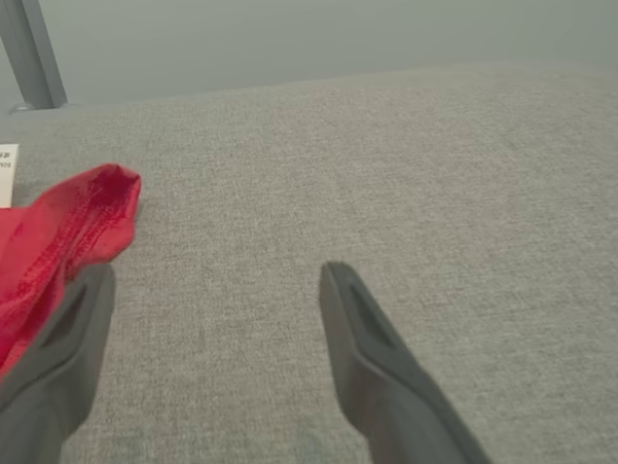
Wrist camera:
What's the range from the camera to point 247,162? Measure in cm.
about 24.6 cm
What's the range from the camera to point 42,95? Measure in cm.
about 59.2 cm
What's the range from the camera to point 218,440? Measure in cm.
about 13.3 cm
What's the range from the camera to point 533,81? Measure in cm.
about 34.3 cm
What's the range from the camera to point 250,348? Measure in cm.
about 15.7 cm
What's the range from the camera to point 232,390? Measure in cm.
about 14.5 cm
